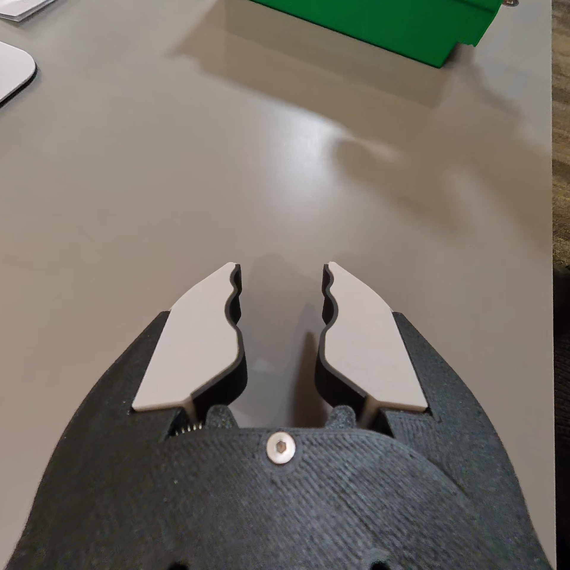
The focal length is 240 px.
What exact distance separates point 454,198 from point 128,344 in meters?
0.273

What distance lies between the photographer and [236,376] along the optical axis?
0.071 m

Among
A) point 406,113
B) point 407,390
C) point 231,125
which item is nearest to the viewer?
point 407,390

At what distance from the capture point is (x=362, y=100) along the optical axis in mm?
237

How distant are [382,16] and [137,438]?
1.262 feet

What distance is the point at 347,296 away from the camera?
101 millimetres

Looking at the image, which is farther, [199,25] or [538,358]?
[199,25]

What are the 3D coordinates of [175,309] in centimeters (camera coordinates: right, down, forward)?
(-4.3, 1.0, 9.3)

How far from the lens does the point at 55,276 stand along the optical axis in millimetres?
157

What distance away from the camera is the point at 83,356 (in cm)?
14.3

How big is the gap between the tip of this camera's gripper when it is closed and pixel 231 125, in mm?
157

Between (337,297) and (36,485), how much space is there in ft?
0.585

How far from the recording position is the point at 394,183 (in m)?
0.207

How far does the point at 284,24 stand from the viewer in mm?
269

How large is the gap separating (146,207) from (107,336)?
0.095 m

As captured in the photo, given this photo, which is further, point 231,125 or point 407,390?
point 231,125

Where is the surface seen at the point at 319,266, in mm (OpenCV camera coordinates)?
(25, -13, 175)

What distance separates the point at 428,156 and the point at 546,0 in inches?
15.03

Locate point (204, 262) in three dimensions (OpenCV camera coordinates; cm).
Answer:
(-5.7, -1.6, 16.9)

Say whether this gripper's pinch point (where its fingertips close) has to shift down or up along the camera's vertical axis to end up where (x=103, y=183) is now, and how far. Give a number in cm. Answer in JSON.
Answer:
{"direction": "up", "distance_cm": 6.8}

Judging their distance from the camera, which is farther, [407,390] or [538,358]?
[538,358]

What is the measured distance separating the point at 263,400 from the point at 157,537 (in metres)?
0.108

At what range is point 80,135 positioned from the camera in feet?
0.644

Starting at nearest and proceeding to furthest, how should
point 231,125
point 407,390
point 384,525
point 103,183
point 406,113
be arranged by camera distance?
1. point 384,525
2. point 407,390
3. point 103,183
4. point 231,125
5. point 406,113

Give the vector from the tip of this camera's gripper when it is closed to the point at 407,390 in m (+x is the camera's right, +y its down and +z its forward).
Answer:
(0.035, 0.038, -0.079)

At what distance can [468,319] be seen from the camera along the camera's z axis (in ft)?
0.560

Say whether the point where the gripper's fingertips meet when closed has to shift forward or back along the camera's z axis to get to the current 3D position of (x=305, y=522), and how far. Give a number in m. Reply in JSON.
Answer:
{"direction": "back", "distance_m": 0.104}
